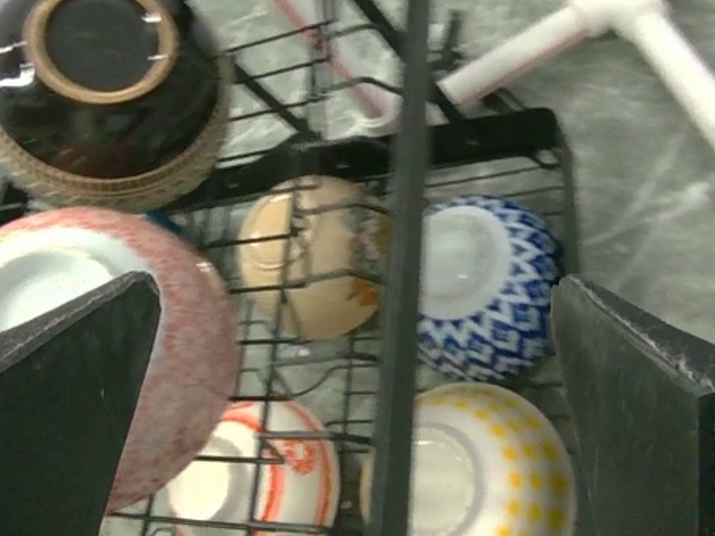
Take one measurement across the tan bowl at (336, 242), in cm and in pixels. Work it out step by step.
Real span ≈ 10.5 cm
Edges: (297, 335), (325, 176)
Apparent span = √((325 - 297)² + (335 - 176)²) = 161 px
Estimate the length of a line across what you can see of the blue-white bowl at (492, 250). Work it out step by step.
Real span ≈ 10.5 cm
Edges: (484, 381), (493, 198)
Apparent span = √((493 - 484)² + (381 - 198)²) = 183 px
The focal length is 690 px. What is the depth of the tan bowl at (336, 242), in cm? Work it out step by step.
Depth = focal length × real span / apparent span = 690 × 10.5 / 161 = 45.0 cm
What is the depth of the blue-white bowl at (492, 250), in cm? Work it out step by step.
Depth = focal length × real span / apparent span = 690 × 10.5 / 183 = 39.6 cm
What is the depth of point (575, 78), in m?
0.496
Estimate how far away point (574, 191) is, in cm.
42.6
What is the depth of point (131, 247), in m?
0.243
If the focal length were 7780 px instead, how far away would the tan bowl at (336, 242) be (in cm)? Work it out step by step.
Depth = focal length × real span / apparent span = 7780 × 10.5 / 161 = 507.4 cm
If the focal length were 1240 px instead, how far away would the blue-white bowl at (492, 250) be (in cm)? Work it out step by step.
Depth = focal length × real span / apparent span = 1240 × 10.5 / 183 = 71.1 cm
